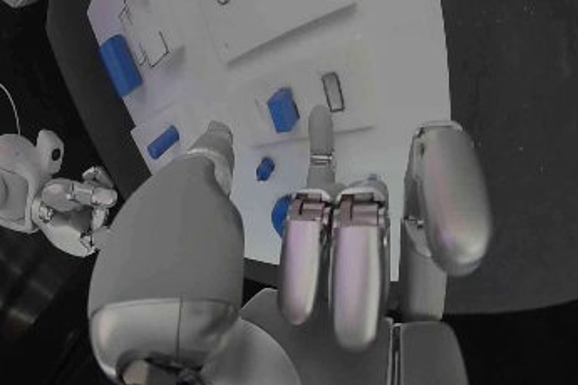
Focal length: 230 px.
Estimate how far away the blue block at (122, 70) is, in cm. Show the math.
Actual size ~ 6.0 cm
Endpoints: (108, 38), (131, 90)
Size in pixels = sqrt((131 - 108)**2 + (90 - 38)**2) = 57 px
Distance = focal length * actual size / size in pixels = 230 * 6.0 / 57 = 24.2 cm
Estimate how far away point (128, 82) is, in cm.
23.7
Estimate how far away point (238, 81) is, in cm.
18.7
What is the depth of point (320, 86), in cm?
15.2
